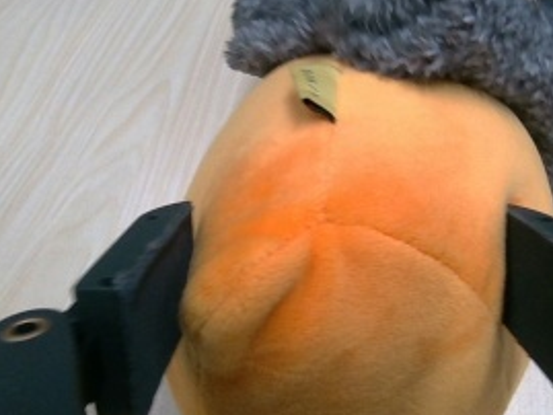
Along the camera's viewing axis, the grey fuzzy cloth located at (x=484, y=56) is 10.1 centimeters out.
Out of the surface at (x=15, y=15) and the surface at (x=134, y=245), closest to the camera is the surface at (x=134, y=245).
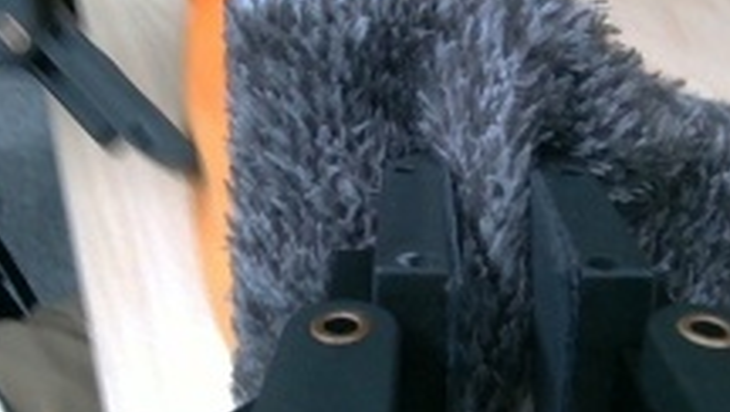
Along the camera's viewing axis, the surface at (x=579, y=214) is 7.6 centimeters out.
